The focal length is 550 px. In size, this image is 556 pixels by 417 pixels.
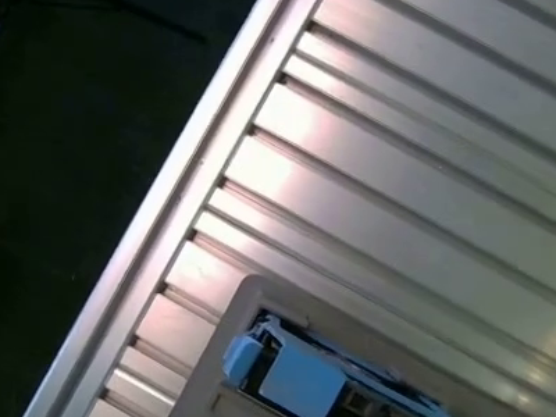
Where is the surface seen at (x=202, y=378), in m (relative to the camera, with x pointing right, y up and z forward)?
(-0.048, -0.108, 0.342)

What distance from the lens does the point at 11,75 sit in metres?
1.216

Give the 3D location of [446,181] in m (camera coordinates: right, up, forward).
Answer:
(0.110, 0.017, 0.362)

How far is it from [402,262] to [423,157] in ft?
0.228

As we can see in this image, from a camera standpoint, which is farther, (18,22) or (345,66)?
(18,22)

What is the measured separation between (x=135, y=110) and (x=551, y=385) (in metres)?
1.031

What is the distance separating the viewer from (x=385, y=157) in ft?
1.198

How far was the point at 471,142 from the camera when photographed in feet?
1.197

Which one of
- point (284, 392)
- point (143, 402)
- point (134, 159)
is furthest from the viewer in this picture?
point (134, 159)

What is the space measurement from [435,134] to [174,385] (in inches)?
9.31

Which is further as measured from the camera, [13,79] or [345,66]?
[13,79]

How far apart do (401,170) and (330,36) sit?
10.1 cm

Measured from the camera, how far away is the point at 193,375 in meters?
0.343

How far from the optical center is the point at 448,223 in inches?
14.14

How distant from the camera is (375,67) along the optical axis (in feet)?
1.222

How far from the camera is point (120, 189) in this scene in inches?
46.35

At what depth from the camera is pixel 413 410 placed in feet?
0.727

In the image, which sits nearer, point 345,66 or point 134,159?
point 345,66

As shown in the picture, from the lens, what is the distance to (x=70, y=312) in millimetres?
1150

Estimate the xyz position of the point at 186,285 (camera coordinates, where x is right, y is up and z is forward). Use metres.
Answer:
(-0.059, -0.051, 0.357)

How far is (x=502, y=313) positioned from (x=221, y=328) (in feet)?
0.595

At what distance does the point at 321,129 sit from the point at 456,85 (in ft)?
0.305

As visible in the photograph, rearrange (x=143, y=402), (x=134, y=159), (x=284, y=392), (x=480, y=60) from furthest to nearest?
(x=134, y=159) > (x=480, y=60) > (x=143, y=402) > (x=284, y=392)
